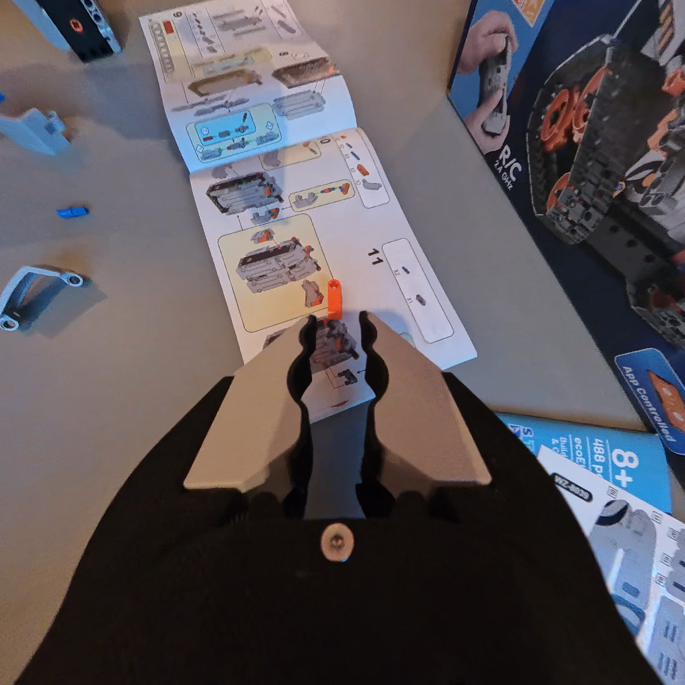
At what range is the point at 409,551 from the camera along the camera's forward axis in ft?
0.161

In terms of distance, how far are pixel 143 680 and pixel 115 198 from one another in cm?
24.9

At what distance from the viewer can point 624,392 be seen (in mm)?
161

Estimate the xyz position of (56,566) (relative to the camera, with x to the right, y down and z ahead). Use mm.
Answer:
(-136, 107, 137)

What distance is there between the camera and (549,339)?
0.169 metres

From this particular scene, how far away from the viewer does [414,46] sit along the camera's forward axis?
23.9cm

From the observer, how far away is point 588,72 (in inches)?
5.02

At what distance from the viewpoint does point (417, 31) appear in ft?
0.801

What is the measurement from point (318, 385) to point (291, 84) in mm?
211

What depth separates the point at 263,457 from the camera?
6.9 cm

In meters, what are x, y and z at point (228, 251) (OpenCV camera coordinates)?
(-0.071, -0.057, 0.178)

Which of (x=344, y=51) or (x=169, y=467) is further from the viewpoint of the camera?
(x=344, y=51)

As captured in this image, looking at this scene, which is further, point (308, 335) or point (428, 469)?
point (308, 335)

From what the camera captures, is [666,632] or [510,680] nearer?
[510,680]

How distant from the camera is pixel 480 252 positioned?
0.186 m

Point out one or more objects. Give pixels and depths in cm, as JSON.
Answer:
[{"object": "blue booklet", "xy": [593, 455], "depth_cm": 14.6}, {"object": "open instruction sheet", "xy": [297, 156], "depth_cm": 19.7}, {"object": "big toy box", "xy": [593, 148], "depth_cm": 13.5}, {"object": "blue pin", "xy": [72, 212], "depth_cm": 18.7}]

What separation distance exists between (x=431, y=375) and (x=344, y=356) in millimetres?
76

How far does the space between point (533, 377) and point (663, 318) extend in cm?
5.8
